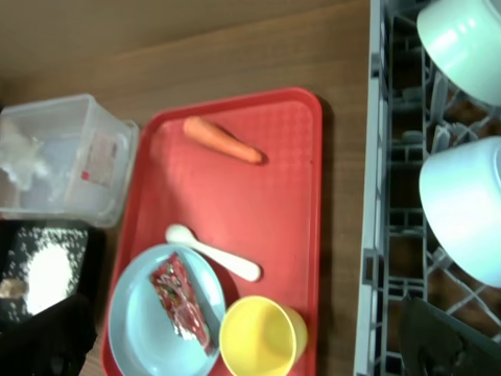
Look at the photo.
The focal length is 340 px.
Determine the axial distance between the fingertips and the red wrapper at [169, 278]. Report lengths in cm.
28.8

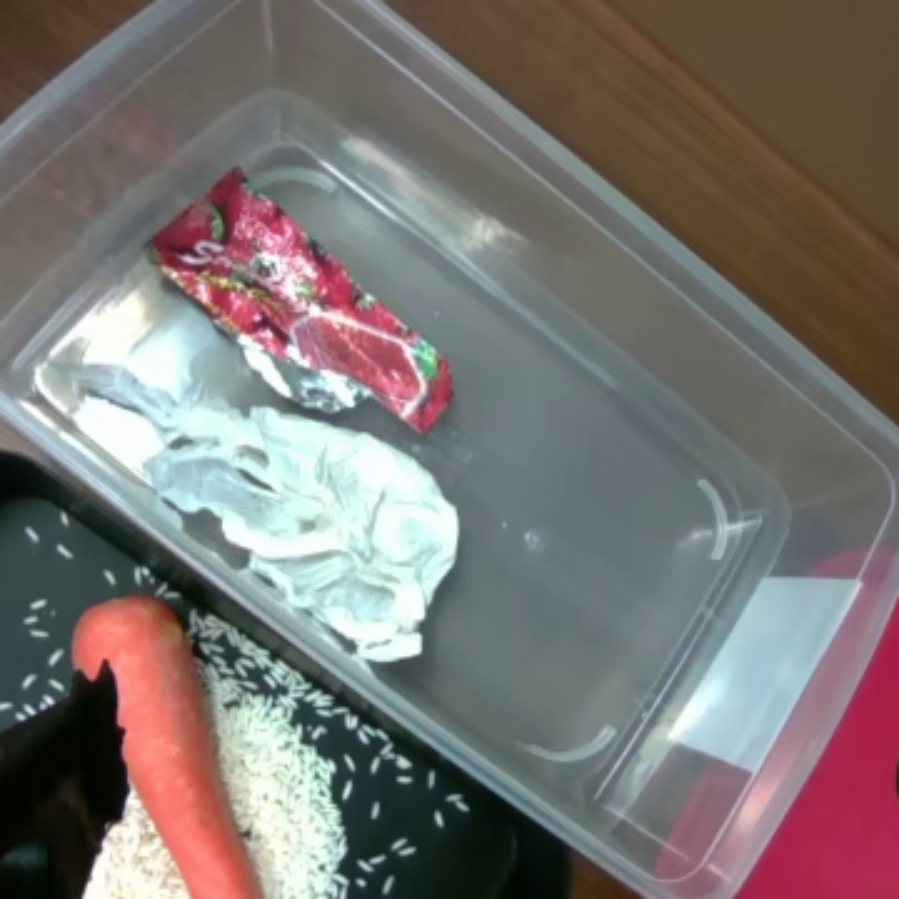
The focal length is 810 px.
Determine the axial distance between the fingertips and the carrot. Report lengths in cm.
15.5

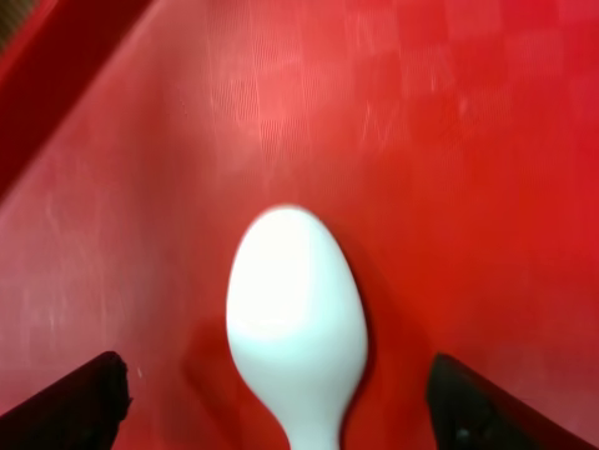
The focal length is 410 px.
Determine the axial distance between the fingertips and the white spoon. Report lengths in cm.
0.6

